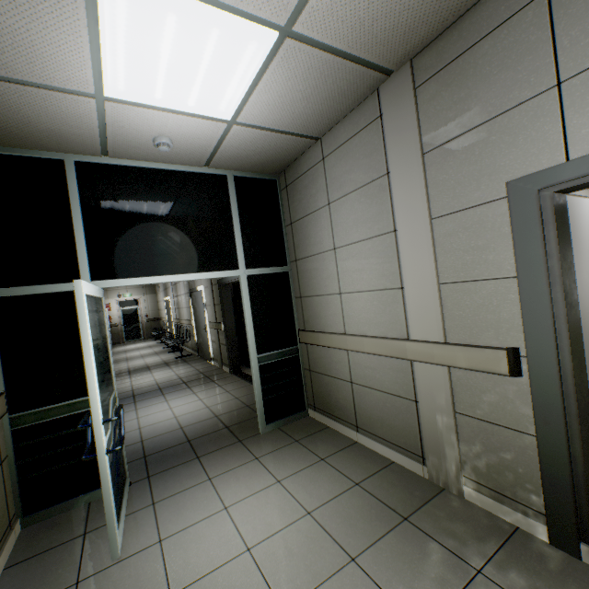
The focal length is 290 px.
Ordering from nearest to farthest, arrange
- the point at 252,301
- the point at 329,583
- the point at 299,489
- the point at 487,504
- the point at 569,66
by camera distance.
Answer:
the point at 569,66, the point at 329,583, the point at 487,504, the point at 299,489, the point at 252,301

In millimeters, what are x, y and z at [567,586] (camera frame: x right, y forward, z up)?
(1423, 1536, -1524)

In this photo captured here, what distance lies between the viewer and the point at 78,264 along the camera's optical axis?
2830mm

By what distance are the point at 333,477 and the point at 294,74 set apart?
3.32 m

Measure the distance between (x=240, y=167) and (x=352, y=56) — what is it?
1.87 m

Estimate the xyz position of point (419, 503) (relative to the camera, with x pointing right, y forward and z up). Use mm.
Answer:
(940, 2221, -1579)

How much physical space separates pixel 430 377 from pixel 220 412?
3.33 meters

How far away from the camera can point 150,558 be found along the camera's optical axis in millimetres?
2045

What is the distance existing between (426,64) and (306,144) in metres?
1.38

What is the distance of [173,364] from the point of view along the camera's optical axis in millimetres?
8711

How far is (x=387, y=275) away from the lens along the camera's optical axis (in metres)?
2.61

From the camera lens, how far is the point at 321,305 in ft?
11.5

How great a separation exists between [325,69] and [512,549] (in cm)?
338

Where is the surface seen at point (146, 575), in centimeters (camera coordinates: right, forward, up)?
(-96, 192, -183)

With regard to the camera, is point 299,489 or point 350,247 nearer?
point 299,489

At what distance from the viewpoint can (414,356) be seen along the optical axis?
7.92 feet

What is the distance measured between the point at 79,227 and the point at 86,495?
8.25 ft

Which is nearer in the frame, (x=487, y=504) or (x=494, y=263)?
(x=494, y=263)

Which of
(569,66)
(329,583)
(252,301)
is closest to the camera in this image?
(569,66)

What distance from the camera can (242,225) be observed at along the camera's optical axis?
3711 millimetres

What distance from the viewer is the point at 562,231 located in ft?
5.40

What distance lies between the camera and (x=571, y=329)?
1627 mm

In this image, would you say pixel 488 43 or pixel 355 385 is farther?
pixel 355 385
